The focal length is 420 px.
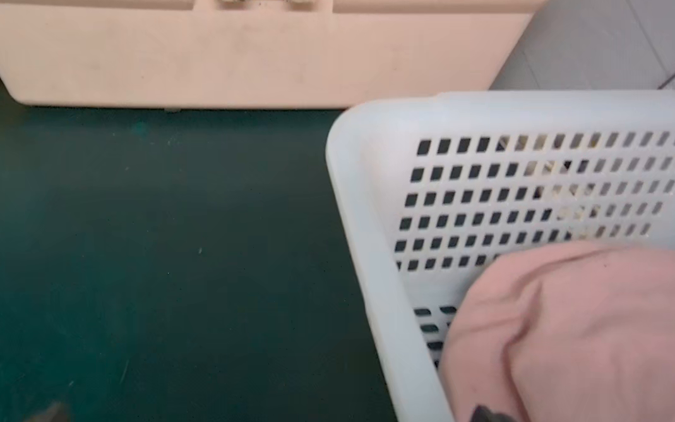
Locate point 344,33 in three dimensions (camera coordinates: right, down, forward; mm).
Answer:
(3, -121, 316)

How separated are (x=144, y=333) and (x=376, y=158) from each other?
0.495ft

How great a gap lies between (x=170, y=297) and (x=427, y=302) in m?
0.15

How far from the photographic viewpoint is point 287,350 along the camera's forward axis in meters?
0.23

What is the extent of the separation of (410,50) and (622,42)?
142 millimetres

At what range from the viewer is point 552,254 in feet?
0.89

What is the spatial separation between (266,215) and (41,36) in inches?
7.94

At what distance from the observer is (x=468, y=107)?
0.729ft

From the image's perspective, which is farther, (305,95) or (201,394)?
(305,95)

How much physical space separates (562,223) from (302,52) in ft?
0.65

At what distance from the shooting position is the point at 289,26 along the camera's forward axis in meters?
0.30

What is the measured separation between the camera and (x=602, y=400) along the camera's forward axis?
0.689 ft

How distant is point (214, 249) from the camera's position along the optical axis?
0.26 meters

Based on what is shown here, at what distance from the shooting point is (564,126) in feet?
0.79

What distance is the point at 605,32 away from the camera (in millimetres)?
351

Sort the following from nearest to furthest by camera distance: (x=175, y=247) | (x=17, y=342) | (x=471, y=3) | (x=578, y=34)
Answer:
(x=17, y=342), (x=175, y=247), (x=471, y=3), (x=578, y=34)

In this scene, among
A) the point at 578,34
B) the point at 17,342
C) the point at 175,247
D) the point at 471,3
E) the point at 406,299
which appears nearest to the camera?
the point at 406,299

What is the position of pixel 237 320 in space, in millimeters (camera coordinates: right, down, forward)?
(-58, 58, 237)

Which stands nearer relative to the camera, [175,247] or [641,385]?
[641,385]

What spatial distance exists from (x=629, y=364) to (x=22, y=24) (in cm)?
39.0

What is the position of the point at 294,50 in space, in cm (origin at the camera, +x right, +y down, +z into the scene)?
(-3.4, -11.3, 31.9)

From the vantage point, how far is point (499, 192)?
26.0 centimetres

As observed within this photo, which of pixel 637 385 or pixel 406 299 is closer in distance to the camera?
pixel 406 299
